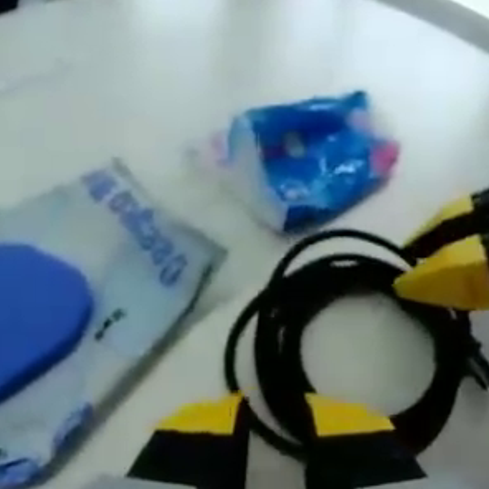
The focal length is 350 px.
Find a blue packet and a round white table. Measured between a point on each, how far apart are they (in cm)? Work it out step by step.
Blue packet: at (309, 157), depth ≈ 22.6 cm
Round white table: at (58, 75), depth ≈ 29.0 cm
Difference across the image ≈ 28.2 cm
Depth difference = 29.0 − 22.6 = 6.4 cm
Straight-line distance = √(difference across the image² + depth difference²) = √(28.2² + 6.4²) = 28.9 cm
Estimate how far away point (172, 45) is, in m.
0.378
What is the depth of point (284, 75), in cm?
35.4
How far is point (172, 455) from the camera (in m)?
0.071
